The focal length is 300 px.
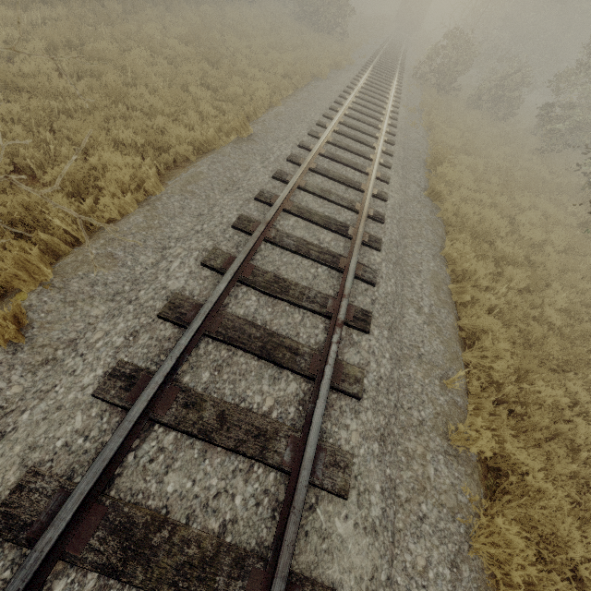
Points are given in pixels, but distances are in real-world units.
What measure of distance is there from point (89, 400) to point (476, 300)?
21.1ft

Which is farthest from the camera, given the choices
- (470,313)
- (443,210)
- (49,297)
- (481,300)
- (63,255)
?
(443,210)

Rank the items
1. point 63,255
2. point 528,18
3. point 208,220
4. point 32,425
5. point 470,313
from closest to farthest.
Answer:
point 32,425 → point 63,255 → point 208,220 → point 470,313 → point 528,18

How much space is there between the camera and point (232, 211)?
16.5 feet

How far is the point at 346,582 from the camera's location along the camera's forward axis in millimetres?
2342

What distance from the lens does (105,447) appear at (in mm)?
2285

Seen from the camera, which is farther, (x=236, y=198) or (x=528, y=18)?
(x=528, y=18)

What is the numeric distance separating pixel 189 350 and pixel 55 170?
3983 millimetres

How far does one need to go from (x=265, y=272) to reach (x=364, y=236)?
2272 millimetres

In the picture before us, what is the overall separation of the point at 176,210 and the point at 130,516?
4.14 m

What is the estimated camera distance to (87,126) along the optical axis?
5.45 m

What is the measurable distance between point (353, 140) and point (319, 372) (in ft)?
25.8

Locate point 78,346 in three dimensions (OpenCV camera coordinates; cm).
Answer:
(-224, 53, 304)

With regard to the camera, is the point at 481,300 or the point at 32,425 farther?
the point at 481,300

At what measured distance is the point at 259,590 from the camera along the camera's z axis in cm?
213

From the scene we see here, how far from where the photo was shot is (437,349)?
14.6 ft

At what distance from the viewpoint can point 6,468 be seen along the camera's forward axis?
223 centimetres

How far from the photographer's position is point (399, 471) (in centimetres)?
315

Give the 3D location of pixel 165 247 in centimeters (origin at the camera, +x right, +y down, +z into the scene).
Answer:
(-189, -70, 430)

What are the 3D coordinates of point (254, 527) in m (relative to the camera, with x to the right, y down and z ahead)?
(-0.33, 1.89, 2.40)

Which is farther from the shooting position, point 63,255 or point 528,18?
point 528,18

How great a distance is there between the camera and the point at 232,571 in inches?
85.2
